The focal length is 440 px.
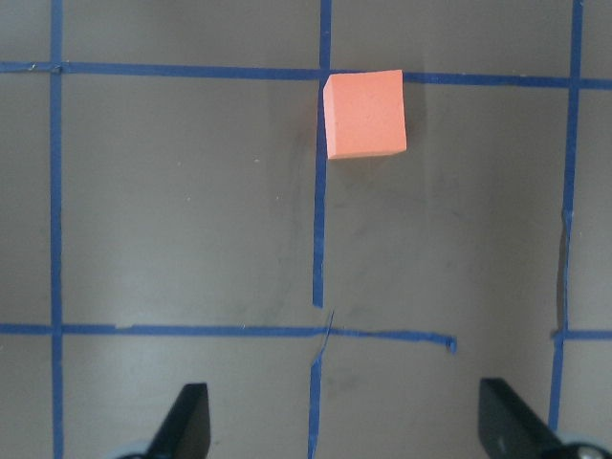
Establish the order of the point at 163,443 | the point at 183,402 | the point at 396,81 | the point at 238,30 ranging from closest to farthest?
the point at 163,443 < the point at 183,402 < the point at 396,81 < the point at 238,30

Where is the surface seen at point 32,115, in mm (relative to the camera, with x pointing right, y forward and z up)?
(-248, 400, 105)

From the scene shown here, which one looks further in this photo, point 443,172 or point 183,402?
point 443,172

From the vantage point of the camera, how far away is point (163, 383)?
0.419 m

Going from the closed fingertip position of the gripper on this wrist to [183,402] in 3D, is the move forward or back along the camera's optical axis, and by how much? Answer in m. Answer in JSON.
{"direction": "back", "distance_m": 0.030}

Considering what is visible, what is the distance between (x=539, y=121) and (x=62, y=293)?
0.473 m

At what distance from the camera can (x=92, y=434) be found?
41.9 centimetres

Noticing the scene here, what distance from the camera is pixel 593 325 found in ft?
1.412

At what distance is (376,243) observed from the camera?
1.373ft

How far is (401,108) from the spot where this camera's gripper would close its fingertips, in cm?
25.4

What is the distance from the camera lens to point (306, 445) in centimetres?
42.8

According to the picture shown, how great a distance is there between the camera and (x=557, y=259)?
42.5cm

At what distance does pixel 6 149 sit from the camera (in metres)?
0.401

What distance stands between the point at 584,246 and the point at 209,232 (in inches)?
14.06

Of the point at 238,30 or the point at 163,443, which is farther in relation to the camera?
the point at 238,30

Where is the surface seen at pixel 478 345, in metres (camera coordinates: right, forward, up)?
(0.165, 0.428, -0.110)

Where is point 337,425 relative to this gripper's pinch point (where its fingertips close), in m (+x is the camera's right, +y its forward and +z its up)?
(0.017, 0.267, -0.129)

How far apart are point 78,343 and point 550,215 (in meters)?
0.460

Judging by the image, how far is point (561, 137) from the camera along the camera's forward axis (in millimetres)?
418

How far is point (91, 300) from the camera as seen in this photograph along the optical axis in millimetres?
412

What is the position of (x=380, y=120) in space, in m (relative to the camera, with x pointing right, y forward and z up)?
(0.058, 0.352, 0.088)

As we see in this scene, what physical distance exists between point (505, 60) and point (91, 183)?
1.305 feet

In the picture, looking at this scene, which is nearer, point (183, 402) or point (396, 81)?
point (183, 402)

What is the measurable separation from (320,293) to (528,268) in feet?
0.657

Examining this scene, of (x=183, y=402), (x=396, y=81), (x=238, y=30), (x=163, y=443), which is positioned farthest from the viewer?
(x=238, y=30)

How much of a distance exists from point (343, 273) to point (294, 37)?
22.1 centimetres

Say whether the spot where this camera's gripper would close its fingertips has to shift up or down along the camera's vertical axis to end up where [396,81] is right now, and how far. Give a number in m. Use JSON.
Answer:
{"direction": "up", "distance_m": 0.176}
